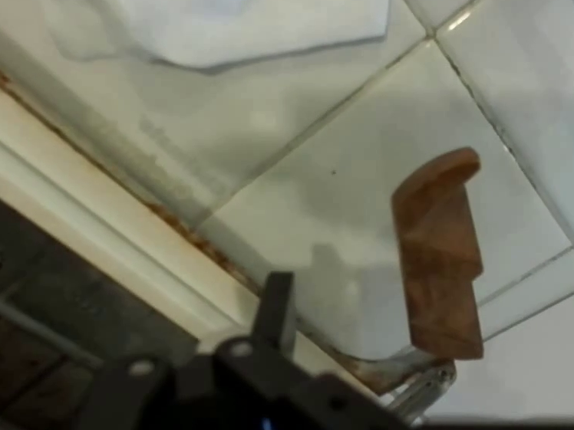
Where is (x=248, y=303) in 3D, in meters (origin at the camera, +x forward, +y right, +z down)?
(0.203, -0.014, 0.032)

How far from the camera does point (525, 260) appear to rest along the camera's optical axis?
9.05 inches

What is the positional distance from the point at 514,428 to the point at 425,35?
0.13m

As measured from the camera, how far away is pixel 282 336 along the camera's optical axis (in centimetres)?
12.8

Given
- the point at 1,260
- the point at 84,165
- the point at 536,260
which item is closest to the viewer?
the point at 84,165

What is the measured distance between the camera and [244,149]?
201mm

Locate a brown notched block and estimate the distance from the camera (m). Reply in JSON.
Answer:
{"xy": [441, 266], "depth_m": 0.162}

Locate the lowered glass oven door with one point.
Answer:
[308,197]

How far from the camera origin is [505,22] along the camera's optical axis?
0.18 m

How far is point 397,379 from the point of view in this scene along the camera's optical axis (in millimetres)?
223

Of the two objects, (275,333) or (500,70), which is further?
(500,70)

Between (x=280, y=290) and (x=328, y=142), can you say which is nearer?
(x=280, y=290)

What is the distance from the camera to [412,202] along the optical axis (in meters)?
0.16

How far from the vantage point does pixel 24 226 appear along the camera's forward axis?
18.9 cm

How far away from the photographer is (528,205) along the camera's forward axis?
8.46 inches

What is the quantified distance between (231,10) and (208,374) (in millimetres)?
106

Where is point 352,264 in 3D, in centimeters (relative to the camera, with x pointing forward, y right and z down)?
(22.9, 2.7, 2.0)

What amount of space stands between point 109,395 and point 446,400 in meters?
0.22
